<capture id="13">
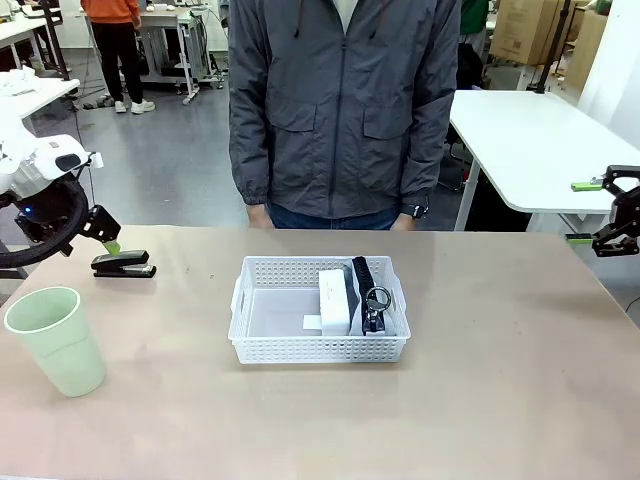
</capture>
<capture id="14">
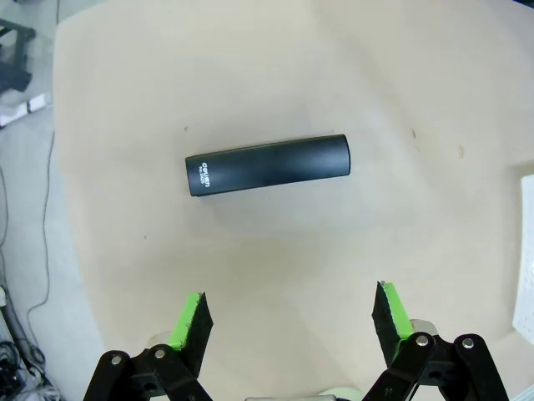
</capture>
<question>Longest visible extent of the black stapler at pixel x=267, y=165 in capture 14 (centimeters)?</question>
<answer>11.1</answer>
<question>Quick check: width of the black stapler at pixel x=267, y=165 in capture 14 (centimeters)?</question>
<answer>2.7</answer>
